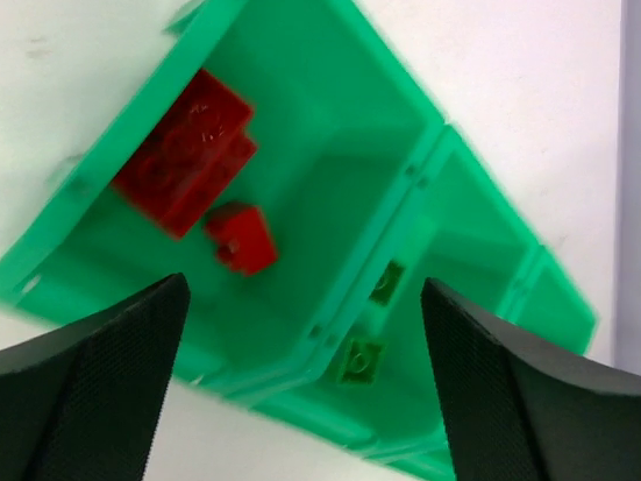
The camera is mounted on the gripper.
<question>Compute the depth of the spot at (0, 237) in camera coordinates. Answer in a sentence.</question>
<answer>The spot at (0, 237) is at a depth of 7.6 inches.</answer>
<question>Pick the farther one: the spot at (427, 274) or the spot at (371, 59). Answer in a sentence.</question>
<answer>Comparing how far the spot at (427, 274) and the spot at (371, 59) are from the camera, the farther is the spot at (427, 274).</answer>
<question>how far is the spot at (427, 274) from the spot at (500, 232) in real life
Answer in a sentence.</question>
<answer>The estimated distance from the spot at (427, 274) to the spot at (500, 232) is 2.4 inches.</answer>
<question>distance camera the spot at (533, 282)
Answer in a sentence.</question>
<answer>In camera coordinates, the spot at (533, 282) has a depth of 11.0 inches.</answer>
